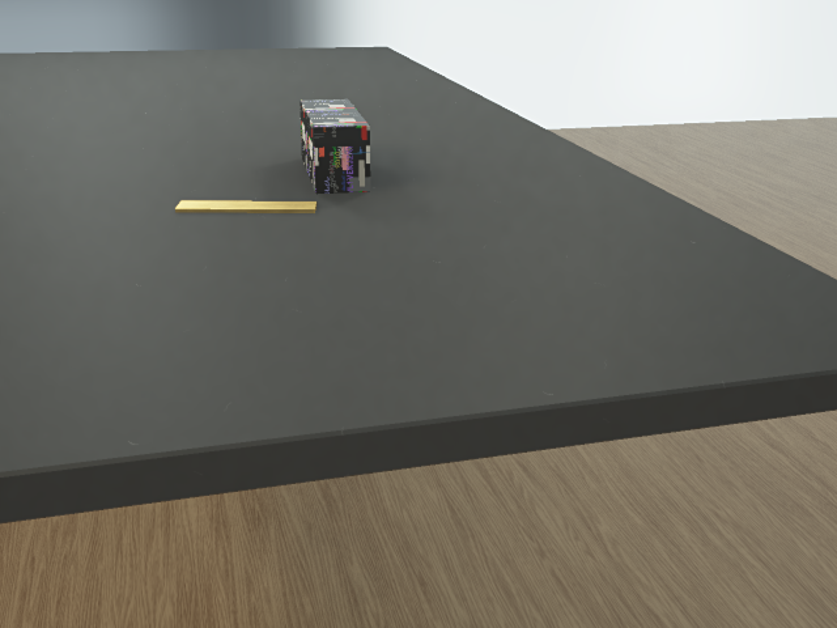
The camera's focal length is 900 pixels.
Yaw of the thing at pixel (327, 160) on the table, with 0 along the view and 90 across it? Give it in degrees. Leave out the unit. 12
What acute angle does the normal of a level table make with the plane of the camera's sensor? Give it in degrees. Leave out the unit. 23
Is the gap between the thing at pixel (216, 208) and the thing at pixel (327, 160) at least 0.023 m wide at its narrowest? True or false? true
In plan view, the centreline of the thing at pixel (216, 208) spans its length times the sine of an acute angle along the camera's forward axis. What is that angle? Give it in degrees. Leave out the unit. 2
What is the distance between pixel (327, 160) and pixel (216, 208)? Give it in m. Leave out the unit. 0.126
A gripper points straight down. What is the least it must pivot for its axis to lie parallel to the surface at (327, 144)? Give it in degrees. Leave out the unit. 0
